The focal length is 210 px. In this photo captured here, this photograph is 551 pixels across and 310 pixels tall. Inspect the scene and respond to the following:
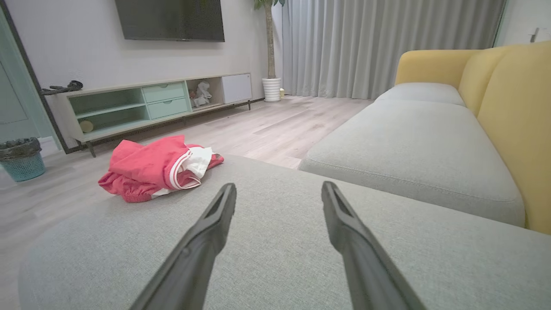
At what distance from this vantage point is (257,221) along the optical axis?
337 mm

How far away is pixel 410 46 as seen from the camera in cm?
290.6

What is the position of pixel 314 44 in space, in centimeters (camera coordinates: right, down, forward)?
(66.8, -220.8, 362.9)

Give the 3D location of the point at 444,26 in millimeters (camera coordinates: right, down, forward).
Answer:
(2191, -1903, 2630)

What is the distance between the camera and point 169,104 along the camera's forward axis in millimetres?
2098

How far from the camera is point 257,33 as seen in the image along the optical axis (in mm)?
3324

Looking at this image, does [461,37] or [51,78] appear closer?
[51,78]

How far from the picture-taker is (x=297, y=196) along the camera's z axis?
0.40 m

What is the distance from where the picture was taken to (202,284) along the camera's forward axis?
0.07m

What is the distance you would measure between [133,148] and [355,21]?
381.9cm

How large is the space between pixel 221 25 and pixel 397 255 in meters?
3.21

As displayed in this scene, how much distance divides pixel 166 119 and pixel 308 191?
2.09 m

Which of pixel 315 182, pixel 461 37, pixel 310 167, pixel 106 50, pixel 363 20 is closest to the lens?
pixel 315 182

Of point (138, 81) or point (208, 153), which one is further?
point (138, 81)

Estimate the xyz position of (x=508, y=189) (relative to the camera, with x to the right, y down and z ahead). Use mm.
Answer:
(529, 39, 458)

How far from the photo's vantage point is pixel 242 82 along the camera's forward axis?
2.79 meters

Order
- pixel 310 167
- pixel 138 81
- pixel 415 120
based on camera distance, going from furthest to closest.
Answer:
pixel 138 81
pixel 415 120
pixel 310 167

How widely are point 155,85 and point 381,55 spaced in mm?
3119

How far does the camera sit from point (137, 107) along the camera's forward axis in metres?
2.07

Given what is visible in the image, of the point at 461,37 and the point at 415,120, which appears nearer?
the point at 415,120

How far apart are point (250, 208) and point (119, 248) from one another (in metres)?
0.21

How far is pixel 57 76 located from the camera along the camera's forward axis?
5.347 feet

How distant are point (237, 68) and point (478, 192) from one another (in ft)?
10.84
